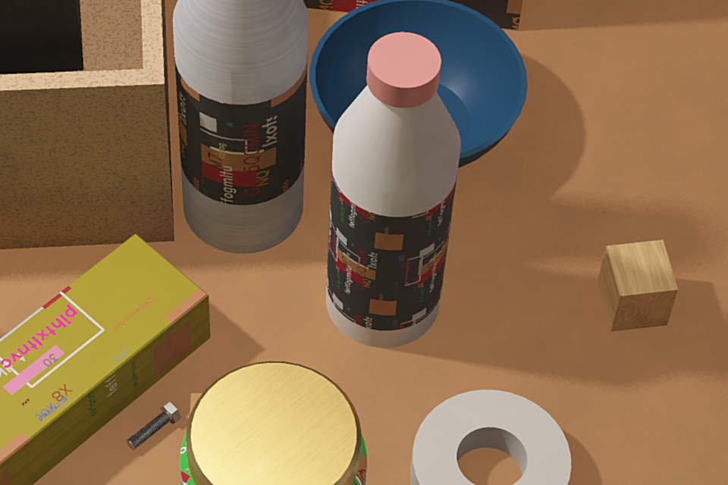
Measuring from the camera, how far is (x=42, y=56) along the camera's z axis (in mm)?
995

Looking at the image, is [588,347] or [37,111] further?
[588,347]

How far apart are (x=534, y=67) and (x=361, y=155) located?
23.6 cm

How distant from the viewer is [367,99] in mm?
809

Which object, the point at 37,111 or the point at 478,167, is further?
the point at 478,167

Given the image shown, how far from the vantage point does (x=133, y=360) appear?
87.2 cm

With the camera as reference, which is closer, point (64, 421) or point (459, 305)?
point (64, 421)

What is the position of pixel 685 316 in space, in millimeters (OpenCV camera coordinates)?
(156, 36, 939)

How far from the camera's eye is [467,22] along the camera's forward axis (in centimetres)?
100.0

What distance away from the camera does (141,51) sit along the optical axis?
3.341 feet

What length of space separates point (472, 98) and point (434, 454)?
0.720 ft

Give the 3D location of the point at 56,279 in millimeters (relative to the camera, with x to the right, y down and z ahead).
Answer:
(-149, 18, 936)

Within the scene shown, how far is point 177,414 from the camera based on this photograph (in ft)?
2.910

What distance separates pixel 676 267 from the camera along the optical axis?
3.136ft

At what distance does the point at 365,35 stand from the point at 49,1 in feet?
0.534

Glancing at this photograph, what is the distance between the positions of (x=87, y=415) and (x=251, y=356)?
0.288ft

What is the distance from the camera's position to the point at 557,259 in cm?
95.6
